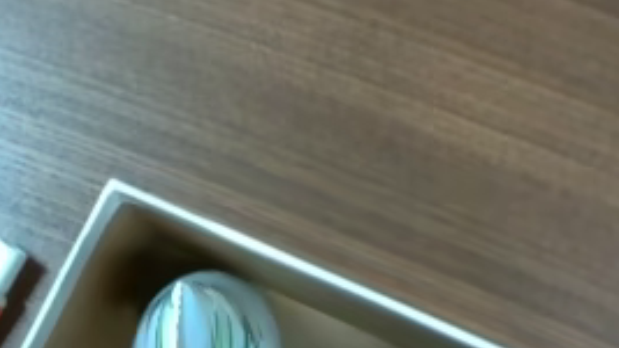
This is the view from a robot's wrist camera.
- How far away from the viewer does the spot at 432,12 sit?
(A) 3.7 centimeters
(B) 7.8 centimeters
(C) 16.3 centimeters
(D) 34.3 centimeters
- (D) 34.3 centimeters
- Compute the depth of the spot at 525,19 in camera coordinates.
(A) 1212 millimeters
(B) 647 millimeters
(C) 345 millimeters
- (C) 345 millimeters
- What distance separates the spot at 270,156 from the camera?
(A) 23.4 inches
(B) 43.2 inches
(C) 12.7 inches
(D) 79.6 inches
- (C) 12.7 inches
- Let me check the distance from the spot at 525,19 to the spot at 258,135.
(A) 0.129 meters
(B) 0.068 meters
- (A) 0.129 meters
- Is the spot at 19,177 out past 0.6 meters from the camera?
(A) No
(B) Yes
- (A) No
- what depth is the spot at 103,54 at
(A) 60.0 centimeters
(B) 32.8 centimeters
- (B) 32.8 centimeters
